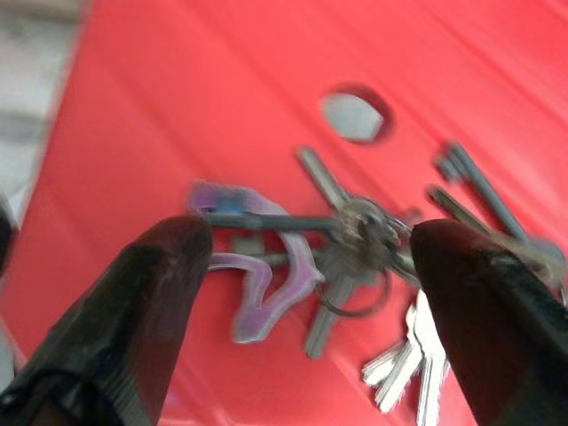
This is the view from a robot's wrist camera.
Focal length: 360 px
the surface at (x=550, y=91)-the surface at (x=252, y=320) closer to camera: The surface at (x=252, y=320).
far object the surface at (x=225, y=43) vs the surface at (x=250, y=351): The surface at (x=225, y=43).
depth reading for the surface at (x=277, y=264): 12.5 cm.
